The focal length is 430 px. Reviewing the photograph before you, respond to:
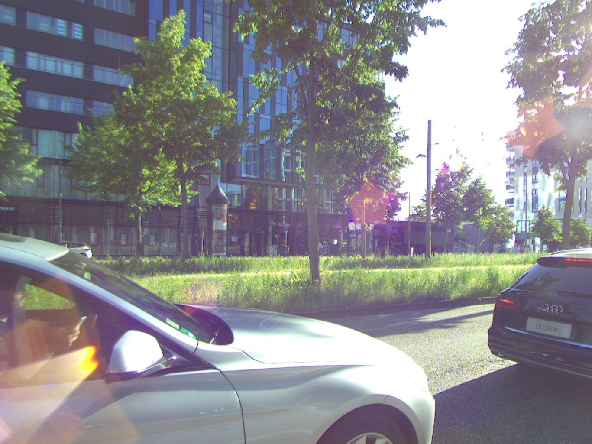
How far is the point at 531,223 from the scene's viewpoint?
5277 cm

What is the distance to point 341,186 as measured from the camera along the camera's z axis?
23.2 metres

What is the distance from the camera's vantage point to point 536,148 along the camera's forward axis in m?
13.4

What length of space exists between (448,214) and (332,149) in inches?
985

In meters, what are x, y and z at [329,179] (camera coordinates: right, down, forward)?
(1.72, -2.11, 21.99)

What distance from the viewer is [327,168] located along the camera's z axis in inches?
839

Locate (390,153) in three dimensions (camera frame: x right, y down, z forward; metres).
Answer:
(5.13, -3.56, 23.17)

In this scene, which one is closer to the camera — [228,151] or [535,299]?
[535,299]

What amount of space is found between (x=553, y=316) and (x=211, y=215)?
26.7 metres

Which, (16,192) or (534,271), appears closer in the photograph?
(534,271)

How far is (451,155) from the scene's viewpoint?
4352cm

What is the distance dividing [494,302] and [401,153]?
19.8 meters

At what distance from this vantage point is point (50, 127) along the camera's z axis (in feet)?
128

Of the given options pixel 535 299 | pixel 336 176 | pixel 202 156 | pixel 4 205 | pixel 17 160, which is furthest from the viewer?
pixel 4 205

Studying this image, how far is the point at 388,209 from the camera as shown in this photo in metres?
39.4

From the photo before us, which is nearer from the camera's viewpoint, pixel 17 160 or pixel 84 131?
pixel 84 131

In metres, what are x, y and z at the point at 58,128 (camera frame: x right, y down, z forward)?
(-21.38, -8.10, 39.31)

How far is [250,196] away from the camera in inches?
2121

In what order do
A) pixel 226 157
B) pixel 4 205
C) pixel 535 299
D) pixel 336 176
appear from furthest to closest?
pixel 4 205 > pixel 336 176 > pixel 226 157 > pixel 535 299

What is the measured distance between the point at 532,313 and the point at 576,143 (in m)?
11.9

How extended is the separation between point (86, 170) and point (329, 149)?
1637 centimetres

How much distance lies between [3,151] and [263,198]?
27674 millimetres

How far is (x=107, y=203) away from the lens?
41131 millimetres
